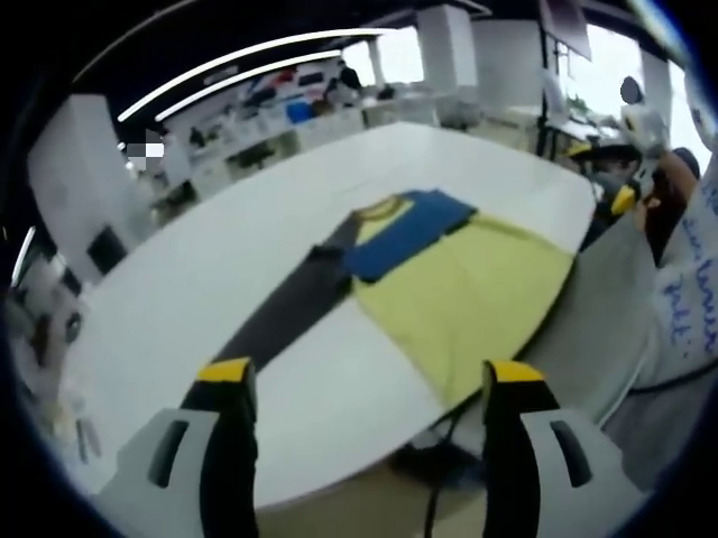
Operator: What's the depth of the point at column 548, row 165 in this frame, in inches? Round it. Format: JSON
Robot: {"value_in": 25}
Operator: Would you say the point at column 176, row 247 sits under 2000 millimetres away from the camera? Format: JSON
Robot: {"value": true}
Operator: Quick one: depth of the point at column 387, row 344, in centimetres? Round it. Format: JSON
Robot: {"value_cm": 31}
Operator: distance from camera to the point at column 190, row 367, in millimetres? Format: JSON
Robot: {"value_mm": 311}
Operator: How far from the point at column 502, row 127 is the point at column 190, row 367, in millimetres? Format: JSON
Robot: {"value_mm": 5218}
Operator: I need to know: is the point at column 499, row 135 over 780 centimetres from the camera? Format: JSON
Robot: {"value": false}
